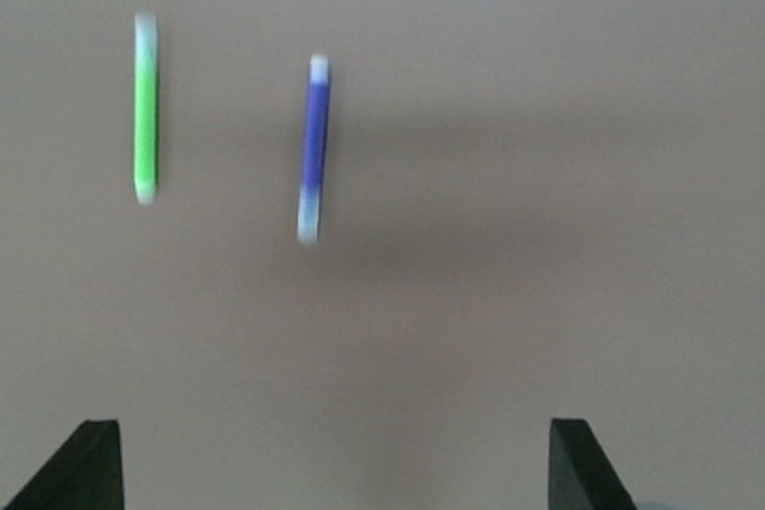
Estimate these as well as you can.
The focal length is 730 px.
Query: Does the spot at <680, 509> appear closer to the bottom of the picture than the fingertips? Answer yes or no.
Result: yes
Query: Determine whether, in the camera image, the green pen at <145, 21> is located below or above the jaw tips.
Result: above
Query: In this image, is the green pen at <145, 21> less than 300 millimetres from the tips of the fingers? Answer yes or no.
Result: no
